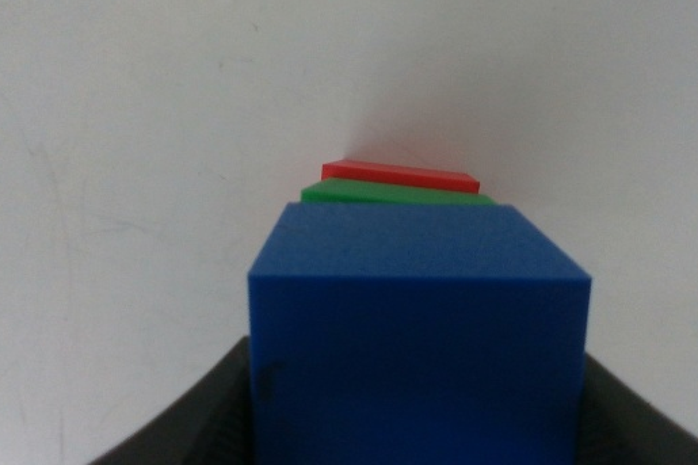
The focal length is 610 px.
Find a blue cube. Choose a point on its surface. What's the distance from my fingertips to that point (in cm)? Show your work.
Where the fingertips would meet: at (400, 389), depth ≈ 11.9 cm
Blue cube: at (415, 331), depth ≈ 8.5 cm
Forward = object depth − fingertip depth = 8.5 − 11.9 = -3.4 cm
Right of the fingertips ≈ 0.0 cm
Down from the fingertips ≈ -1.7 cm
Total distance = √(forward² + right² + down²) = √((-3.4)² + 0.0² + (-1.7)²) = 3.8 cm
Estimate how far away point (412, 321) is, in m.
0.085
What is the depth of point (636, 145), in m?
0.232
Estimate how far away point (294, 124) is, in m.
0.236
